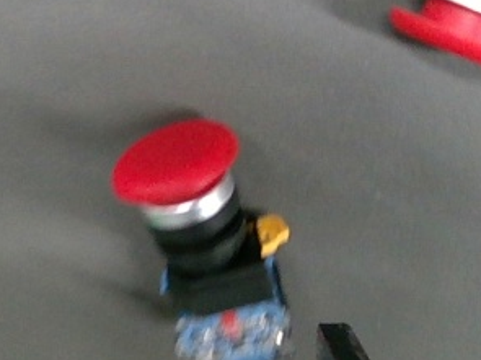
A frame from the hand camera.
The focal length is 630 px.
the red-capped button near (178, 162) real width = 0.04 m
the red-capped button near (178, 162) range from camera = 0.18 m
